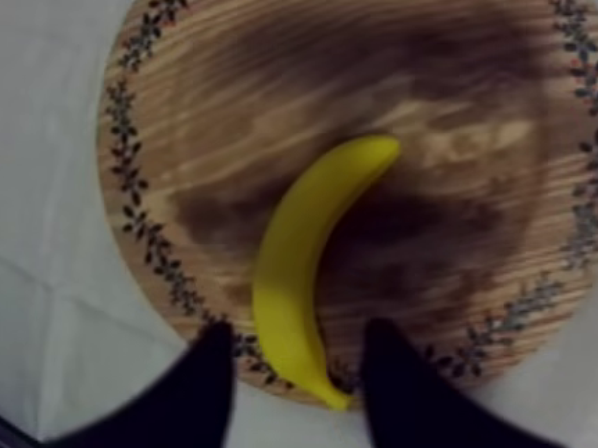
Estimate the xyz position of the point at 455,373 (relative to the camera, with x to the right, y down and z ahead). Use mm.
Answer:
(85, 82, 278)

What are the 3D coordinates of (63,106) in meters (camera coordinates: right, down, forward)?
(-0.157, -0.078, 0.328)

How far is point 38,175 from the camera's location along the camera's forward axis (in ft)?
1.11

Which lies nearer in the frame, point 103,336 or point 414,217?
point 414,217

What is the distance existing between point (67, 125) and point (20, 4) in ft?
0.35

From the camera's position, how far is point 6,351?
0.37 m

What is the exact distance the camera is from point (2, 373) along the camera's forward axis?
1.223 ft

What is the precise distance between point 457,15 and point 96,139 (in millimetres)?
223

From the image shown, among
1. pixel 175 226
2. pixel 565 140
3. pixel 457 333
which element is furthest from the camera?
pixel 175 226

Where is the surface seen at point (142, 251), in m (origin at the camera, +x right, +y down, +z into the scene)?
(-0.094, 0.017, 0.316)

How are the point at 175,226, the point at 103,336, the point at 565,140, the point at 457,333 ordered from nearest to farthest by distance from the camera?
the point at 565,140 < the point at 457,333 < the point at 175,226 < the point at 103,336

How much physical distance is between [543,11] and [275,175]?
17.2 centimetres

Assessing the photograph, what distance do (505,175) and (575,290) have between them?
7.2cm

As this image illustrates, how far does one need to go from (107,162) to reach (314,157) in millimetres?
128

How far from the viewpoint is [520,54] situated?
0.839 feet

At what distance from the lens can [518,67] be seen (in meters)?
0.26

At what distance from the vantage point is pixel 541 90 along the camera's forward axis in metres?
0.26

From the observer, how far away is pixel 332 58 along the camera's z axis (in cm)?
28.4

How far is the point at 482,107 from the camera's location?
0.27 metres

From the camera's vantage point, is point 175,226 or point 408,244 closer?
point 408,244

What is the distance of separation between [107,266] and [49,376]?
10.9cm

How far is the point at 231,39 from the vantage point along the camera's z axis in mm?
294
